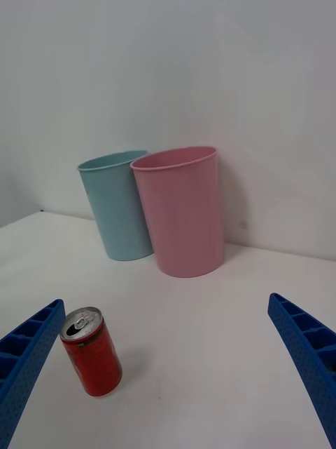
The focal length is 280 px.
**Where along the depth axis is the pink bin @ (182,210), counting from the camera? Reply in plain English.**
The range from the camera to the pink bin @ (182,210) is 47.6 cm.

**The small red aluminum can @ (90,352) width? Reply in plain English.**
The physical width of the small red aluminum can @ (90,352) comes out to 5.2 cm.

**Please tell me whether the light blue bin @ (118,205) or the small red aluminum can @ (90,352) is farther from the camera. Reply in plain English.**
Looking at the light blue bin @ (118,205) and the small red aluminum can @ (90,352), the one further back is the light blue bin.

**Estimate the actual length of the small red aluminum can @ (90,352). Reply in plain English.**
Tip to tip, the small red aluminum can @ (90,352) measures about 11.1 cm.

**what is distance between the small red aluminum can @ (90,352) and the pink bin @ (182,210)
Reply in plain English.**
Measured point to point, the small red aluminum can @ (90,352) and the pink bin @ (182,210) are 26.3 cm apart.

